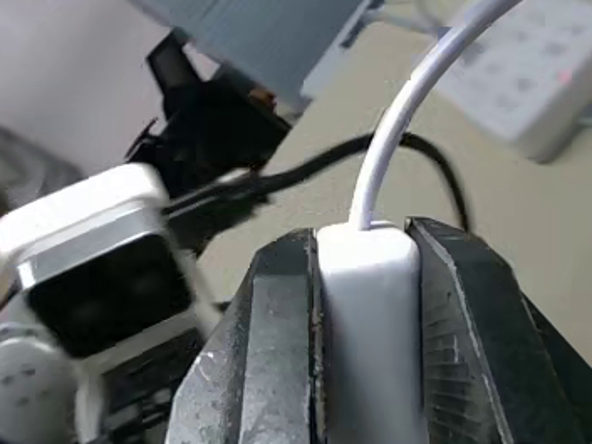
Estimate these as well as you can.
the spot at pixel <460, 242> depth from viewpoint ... 8.4 cm
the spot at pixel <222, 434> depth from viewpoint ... 6.3 cm
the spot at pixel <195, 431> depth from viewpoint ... 6.4 cm
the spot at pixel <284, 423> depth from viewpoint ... 6.3 cm
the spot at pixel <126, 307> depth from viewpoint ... 19.4 cm
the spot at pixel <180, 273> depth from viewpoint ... 19.7 cm
